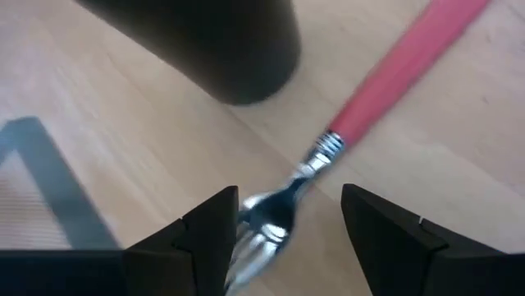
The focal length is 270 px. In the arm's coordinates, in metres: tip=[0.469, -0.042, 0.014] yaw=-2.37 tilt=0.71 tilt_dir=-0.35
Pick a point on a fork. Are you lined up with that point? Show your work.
Fork: pixel (344, 131)
Going straight down, the gripper lands at: (296, 197)
Error right in the picture ≈ 0.024 m
Error up in the picture ≈ 0.027 m
Picture right, in the arm's axes = (cos(yaw), sin(yaw)) = (cos(-2.37), sin(-2.37)) = (-0.717, -0.697)
Picture up, in the arm's axes = (-sin(yaw), cos(yaw)) = (0.697, -0.717)
Move = error right × picture right + error up × picture up = 0.024 × (-0.717, -0.697) + 0.027 × (0.697, -0.717) = (0.002, -0.036) m
Goal = tip + move = (0.469, -0.042) + (0.002, -0.036) = (0.471, -0.078) m
Length of the move = √(0.002² + (-0.036)²) = 0.036 m
Lined up (within 0.02 m)? 0.036 ≥ 0.02, so no
